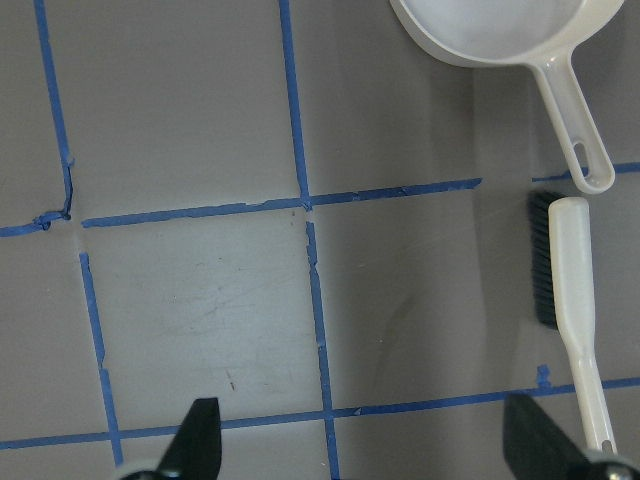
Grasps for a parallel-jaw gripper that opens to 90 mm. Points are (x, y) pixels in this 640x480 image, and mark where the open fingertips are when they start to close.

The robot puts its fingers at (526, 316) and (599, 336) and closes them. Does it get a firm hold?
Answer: Yes

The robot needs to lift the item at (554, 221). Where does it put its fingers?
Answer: [[536, 341], [598, 334]]

